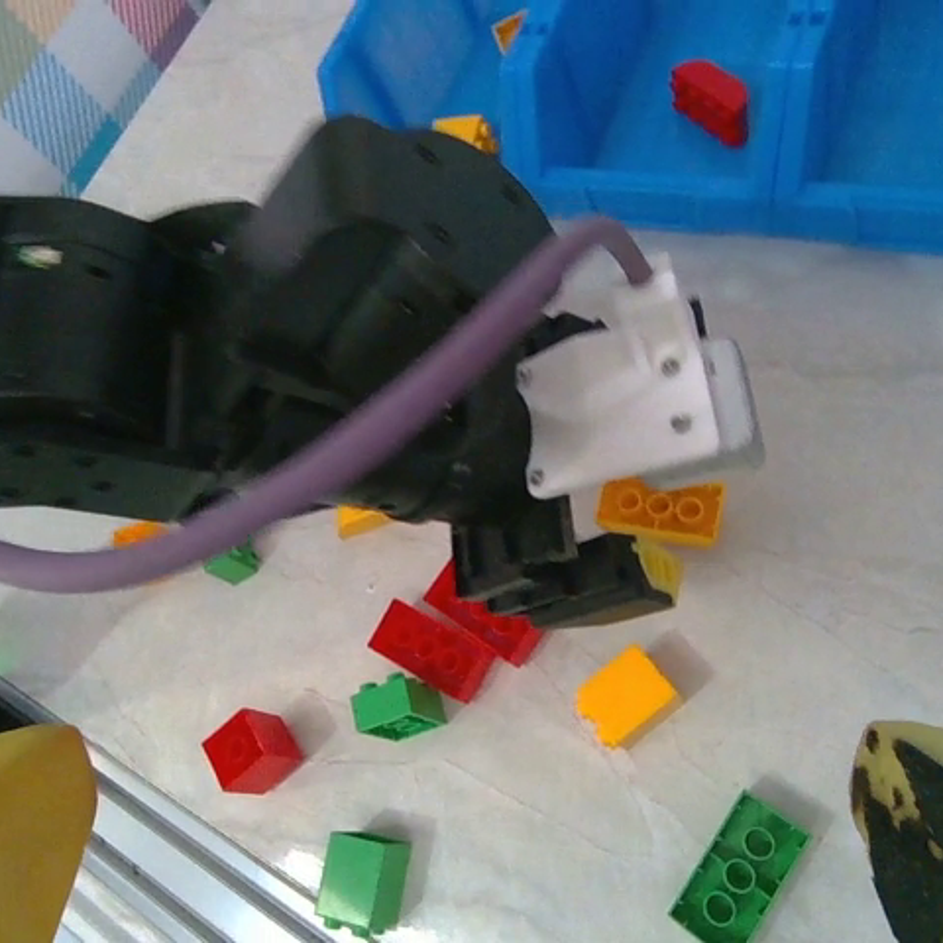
<question>Judging by the picture, is the green brick @ [364, 865] right of the gripper or left of it?</question>
<answer>left</answer>
<question>Would you say the claw sits to the right of the green lego @ [723, 904]? (yes/no)</question>
<answer>no</answer>
